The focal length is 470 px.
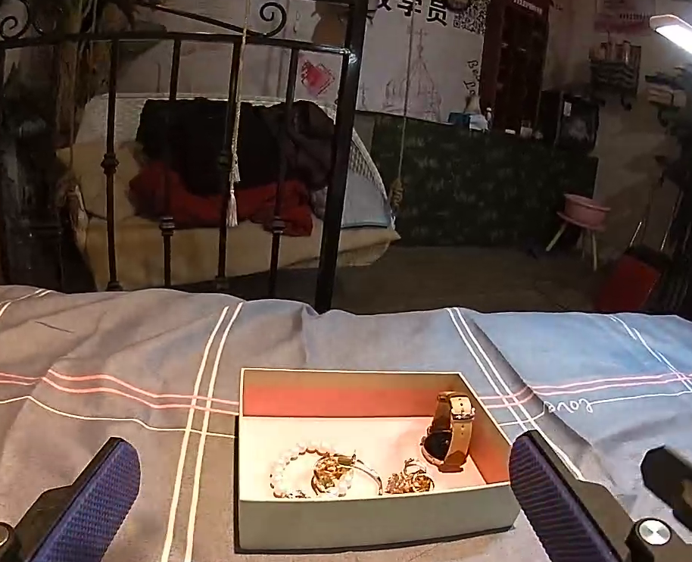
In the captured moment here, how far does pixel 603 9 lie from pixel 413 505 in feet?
12.728

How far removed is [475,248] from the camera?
2.813 m

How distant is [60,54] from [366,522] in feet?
7.040

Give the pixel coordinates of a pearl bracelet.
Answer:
[304, 466]

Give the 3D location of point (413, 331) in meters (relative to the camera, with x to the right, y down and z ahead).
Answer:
(0.083, 0.062, 0.568)

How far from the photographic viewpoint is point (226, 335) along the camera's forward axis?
490 millimetres

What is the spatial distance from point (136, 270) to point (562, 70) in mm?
3363

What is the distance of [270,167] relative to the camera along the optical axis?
5.172ft

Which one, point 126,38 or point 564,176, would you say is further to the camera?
point 564,176

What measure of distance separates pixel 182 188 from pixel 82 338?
3.419 feet

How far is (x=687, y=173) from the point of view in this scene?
7.160 ft

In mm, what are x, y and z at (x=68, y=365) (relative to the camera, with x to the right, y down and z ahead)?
(-259, 77, 374)

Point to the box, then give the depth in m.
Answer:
(372, 526), 0.260 m

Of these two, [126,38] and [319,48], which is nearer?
[126,38]

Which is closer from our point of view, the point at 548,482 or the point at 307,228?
the point at 548,482

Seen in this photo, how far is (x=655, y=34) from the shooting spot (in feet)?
7.807

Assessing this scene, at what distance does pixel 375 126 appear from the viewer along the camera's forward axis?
2.369m

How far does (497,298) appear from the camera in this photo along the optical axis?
2083mm

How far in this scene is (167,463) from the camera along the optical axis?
0.308 meters

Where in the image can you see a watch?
[450,432]
